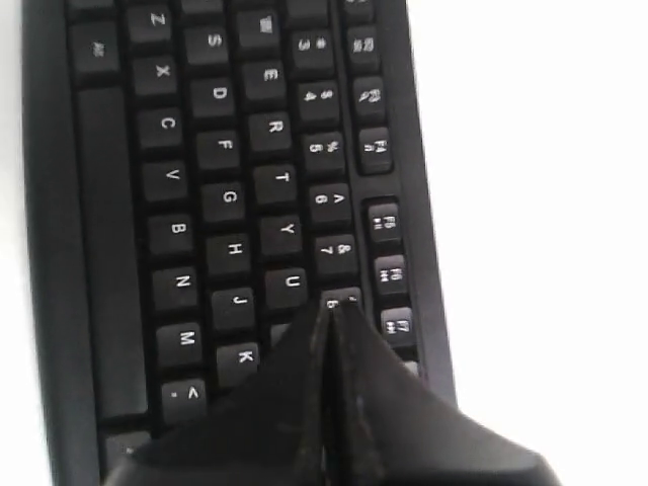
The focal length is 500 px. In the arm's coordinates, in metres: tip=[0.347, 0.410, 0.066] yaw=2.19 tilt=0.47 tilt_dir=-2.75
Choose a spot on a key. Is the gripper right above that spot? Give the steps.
Key: at (233, 306)
Spot straight below the gripper: (307, 335)
Error right in the image ≈ -0.025 m
Error up in the image ≈ 0.009 m
Image right, in the arm's axes = (cos(yaw), sin(yaw)) = (cos(2.19), sin(2.19)) = (-0.580, 0.814)
Image up, in the arm's axes = (-sin(yaw), cos(yaw)) = (-0.814, -0.580)
Move = error right * image right + error up * image up = -0.025 * (-0.580, 0.814) + 0.009 * (-0.814, -0.580) = (0.007, -0.026) m
New position = tip + move = (0.347, 0.410) + (0.007, -0.026) = (0.354, 0.384) m
Length of the move = sqrt(0.007^2 + (-0.026)^2) = 0.027 m
Lined up (within 0.02 m)? 0.027 >= 0.02, so no
